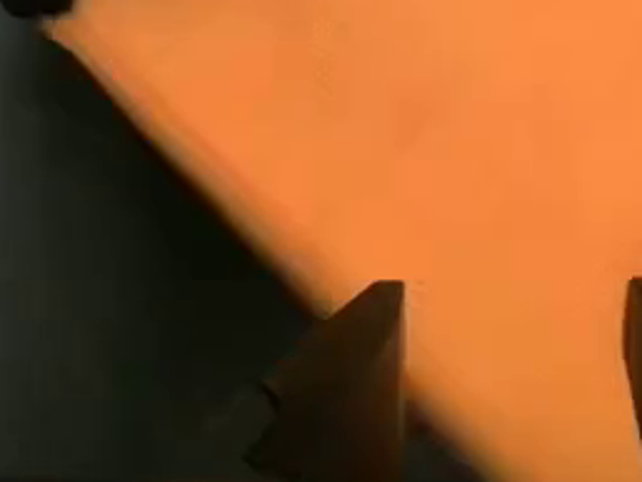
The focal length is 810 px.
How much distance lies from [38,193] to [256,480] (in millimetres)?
167

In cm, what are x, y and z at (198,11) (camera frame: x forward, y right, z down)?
(20.4, -3.0, -5.7)

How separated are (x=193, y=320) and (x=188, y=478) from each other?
0.404ft

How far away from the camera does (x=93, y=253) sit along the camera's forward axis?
198 millimetres

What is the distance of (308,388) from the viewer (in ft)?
0.246

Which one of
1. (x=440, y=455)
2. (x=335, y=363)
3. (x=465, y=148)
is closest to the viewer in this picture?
(x=335, y=363)

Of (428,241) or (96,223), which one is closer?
(428,241)

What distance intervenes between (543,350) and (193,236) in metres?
0.084

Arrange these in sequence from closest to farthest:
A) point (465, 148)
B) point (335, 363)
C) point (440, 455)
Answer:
1. point (335, 363)
2. point (440, 455)
3. point (465, 148)

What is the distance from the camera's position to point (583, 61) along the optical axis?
0.181 metres

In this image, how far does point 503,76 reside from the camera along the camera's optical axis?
0.184 metres

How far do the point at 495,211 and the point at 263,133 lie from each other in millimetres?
56

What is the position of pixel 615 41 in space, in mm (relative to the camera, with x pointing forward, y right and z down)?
(182, 70, -47)

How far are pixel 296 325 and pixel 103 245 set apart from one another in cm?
5.3

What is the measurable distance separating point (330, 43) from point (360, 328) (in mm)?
121

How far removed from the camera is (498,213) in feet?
0.554

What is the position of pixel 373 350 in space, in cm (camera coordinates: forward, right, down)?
(8.3, 0.6, 1.1)

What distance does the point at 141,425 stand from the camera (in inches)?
6.81

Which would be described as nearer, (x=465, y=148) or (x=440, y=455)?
(x=440, y=455)

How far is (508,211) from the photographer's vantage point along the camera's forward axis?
168 mm

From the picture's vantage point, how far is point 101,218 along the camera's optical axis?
0.663 ft

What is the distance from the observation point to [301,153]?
0.601 ft

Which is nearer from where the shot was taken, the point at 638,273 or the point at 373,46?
the point at 638,273
